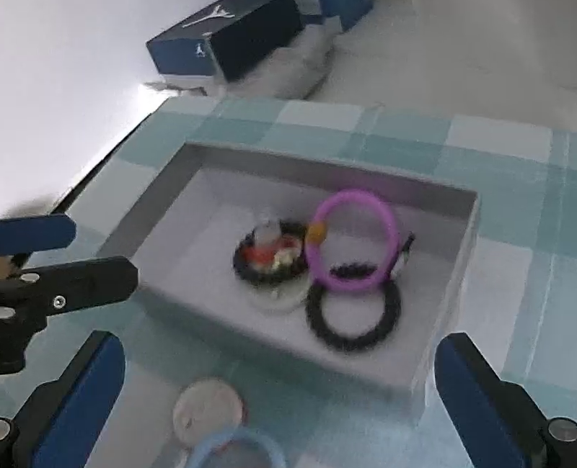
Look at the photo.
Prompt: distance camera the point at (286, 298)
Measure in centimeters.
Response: 25 cm

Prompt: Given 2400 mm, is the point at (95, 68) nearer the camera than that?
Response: yes

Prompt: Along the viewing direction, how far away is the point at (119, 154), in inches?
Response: 16 in

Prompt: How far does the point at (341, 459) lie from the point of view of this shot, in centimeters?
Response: 19 cm

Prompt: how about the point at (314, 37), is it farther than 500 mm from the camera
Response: yes

